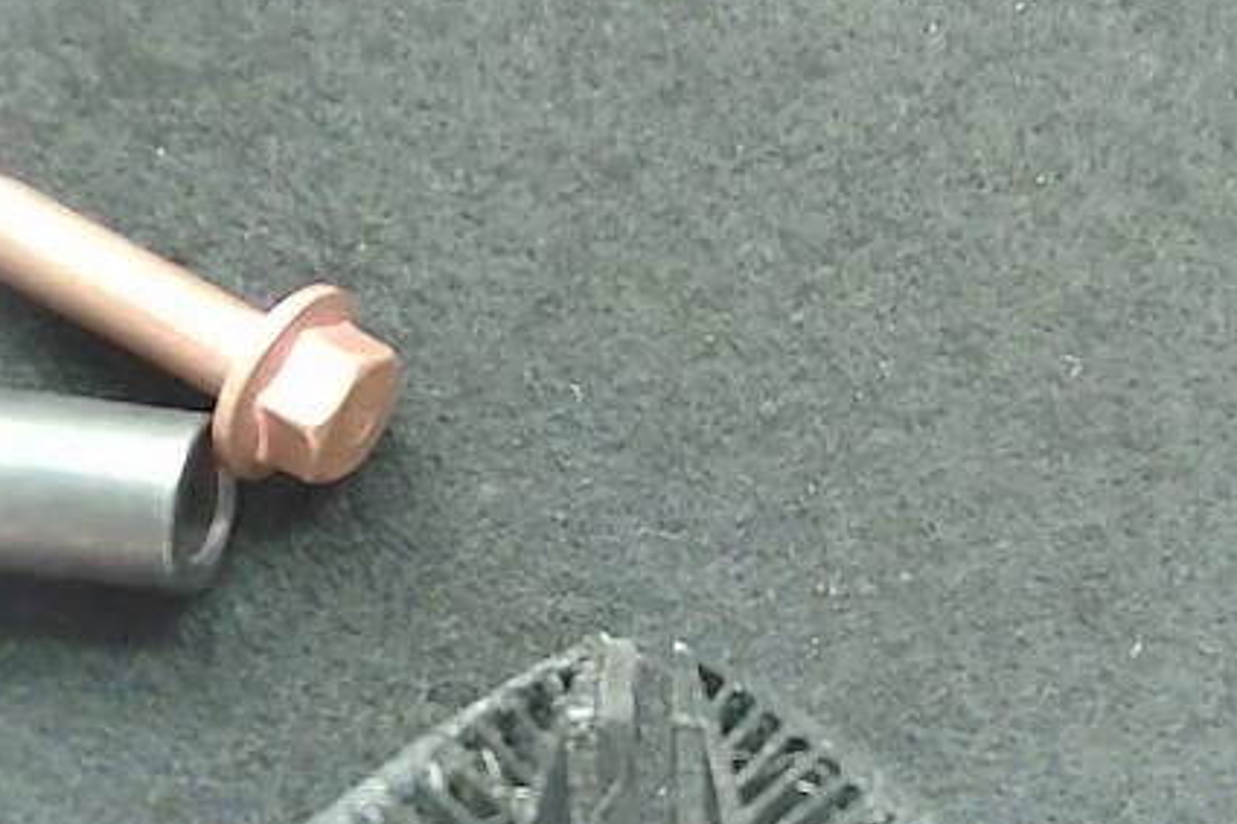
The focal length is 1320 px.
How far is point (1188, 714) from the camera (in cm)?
15.2
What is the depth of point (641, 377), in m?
0.16
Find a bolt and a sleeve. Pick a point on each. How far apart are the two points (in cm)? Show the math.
Bolt: pixel (77, 278), depth ~ 14.6 cm
Sleeve: pixel (16, 478), depth ~ 13.8 cm
Gap in the image plane ~ 2.2 cm
Depth gap = 14.6 - 13.8 = 0.8 cm
Total distance = sqrt(gap in the image plane**2 + depth gap**2) = sqrt(2.2**2 + 0.8**2) = 2.3 cm
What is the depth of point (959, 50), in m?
0.16
